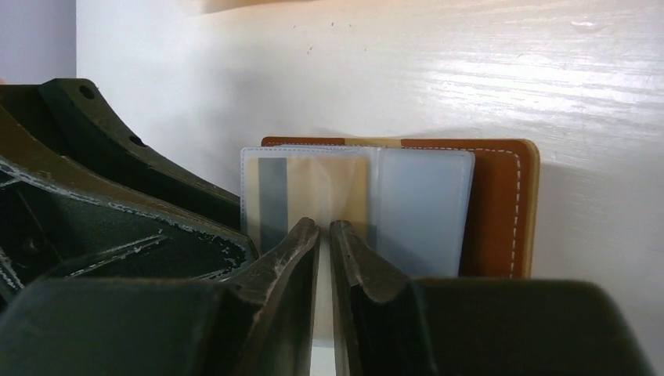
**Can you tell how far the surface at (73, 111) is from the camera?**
Around 0.154 m

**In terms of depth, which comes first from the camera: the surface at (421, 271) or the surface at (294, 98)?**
The surface at (421, 271)

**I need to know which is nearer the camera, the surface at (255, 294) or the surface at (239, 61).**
The surface at (255, 294)

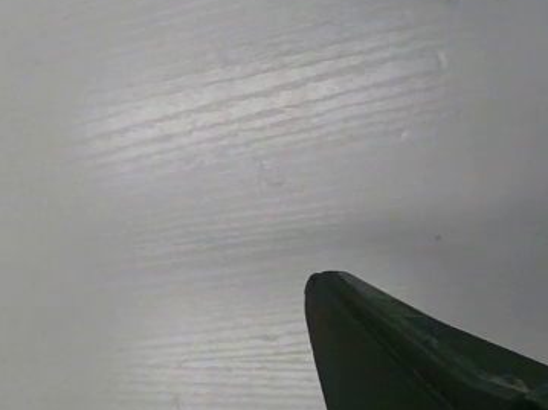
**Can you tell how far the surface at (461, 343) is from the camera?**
Around 0.103 m

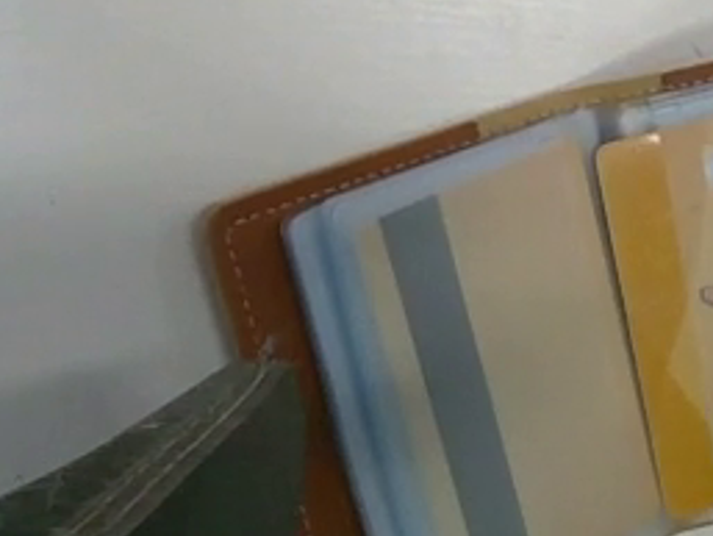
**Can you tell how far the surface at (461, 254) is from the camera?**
Around 0.221 m

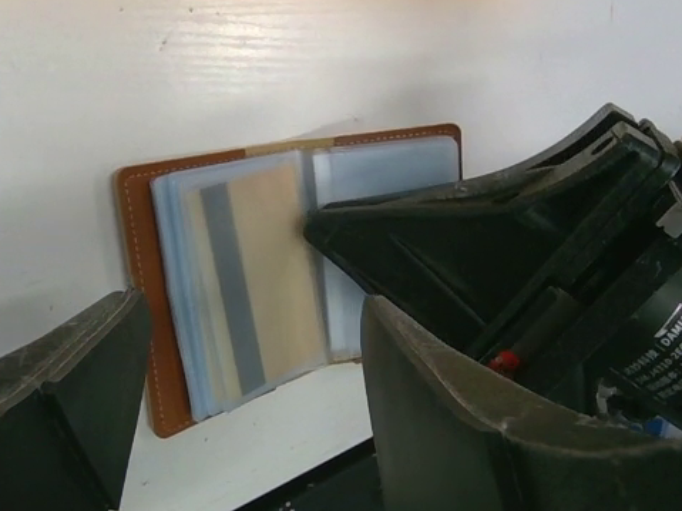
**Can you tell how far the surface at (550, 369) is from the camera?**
Around 0.212 m

